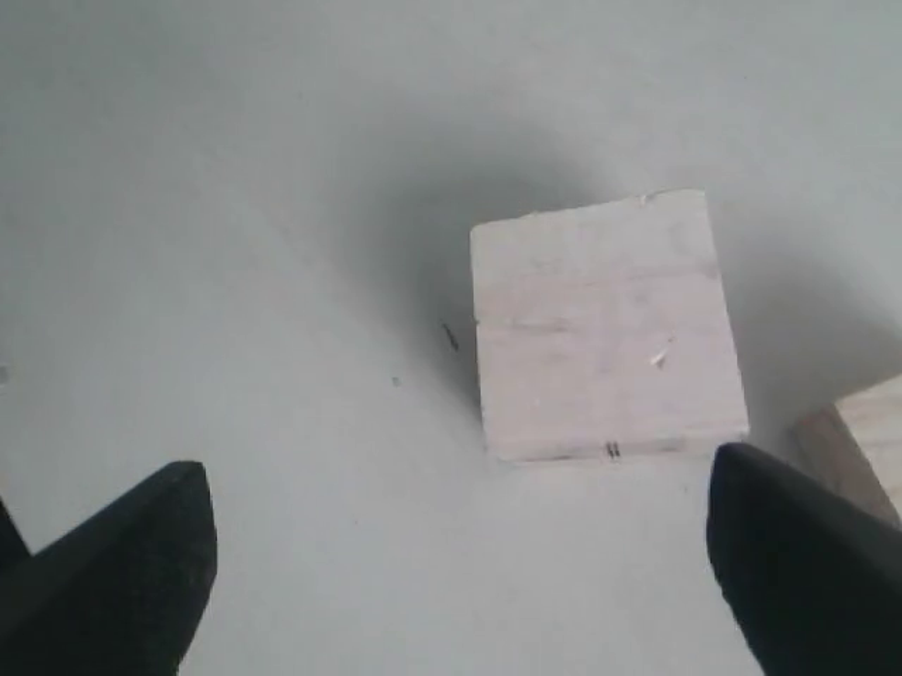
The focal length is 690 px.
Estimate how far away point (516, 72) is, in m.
0.354
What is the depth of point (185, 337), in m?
0.350
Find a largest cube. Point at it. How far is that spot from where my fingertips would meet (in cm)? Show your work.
Where the fingertips would meet: at (457, 505), depth ≈ 12.0 cm
Largest cube: at (609, 352), depth ≈ 22.1 cm
Forward = object depth − fingertip depth = 22.1 − 12.0 = 10.1 cm
Right of the fingertips ≈ 5.0 cm
Down from the fingertips ≈ -2.0 cm
Distance = √(forward² + right² + down²) = √(10.1² + 5.0² + (-2.0)²) = 11.4 cm
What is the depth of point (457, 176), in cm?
34.3
